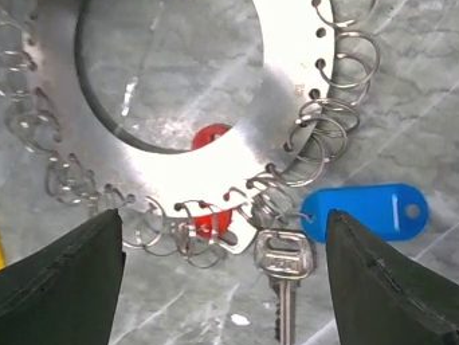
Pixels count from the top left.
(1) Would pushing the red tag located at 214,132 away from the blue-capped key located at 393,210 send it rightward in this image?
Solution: No.
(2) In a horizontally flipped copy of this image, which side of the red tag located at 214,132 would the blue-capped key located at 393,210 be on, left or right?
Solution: Left.
